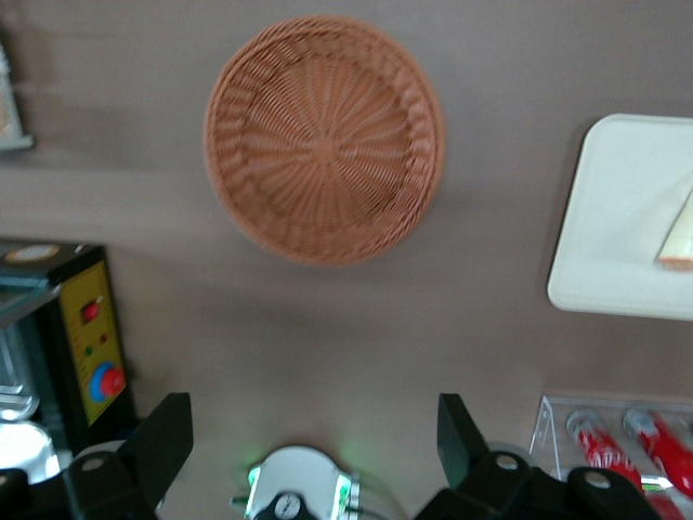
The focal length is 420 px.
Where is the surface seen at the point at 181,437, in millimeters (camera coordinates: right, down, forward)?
(-57, 58, 142)

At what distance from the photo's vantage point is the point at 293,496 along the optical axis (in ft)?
2.12

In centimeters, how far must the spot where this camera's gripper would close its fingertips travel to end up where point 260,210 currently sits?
44.3

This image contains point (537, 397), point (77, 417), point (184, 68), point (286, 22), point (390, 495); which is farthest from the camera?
point (390, 495)

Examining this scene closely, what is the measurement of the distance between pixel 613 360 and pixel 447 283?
0.29 metres

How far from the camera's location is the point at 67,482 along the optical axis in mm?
99

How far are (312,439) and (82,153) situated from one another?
57.8 cm

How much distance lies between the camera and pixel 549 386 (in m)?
0.66

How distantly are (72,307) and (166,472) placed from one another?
542 millimetres

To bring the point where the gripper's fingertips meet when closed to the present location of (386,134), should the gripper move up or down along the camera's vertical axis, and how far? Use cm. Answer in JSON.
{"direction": "up", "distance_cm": 22.0}

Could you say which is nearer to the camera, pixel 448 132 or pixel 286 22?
pixel 286 22

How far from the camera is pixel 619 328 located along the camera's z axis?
0.62m

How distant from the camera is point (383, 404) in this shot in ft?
2.29

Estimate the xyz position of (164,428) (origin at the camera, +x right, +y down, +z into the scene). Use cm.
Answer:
(-5.6, 4.9, 12.7)

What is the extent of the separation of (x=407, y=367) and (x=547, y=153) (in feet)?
1.22

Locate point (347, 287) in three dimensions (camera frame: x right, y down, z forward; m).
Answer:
(-0.004, 0.033, 0.629)

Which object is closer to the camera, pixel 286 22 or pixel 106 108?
pixel 286 22

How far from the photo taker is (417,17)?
0.50 meters

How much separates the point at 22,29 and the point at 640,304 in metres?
0.91

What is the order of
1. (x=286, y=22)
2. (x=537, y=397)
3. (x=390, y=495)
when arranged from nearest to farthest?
(x=286, y=22) → (x=537, y=397) → (x=390, y=495)

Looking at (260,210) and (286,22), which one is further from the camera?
(260,210)

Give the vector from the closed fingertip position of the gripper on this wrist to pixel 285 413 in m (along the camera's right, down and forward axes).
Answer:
(-0.099, 0.202, 0.559)

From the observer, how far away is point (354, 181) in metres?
0.56

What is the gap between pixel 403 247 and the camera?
0.60 metres

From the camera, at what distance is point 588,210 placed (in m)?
0.56

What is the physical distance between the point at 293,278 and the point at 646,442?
0.58 meters

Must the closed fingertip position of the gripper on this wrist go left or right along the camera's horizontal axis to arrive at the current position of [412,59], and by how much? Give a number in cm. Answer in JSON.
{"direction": "right", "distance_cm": 8.1}
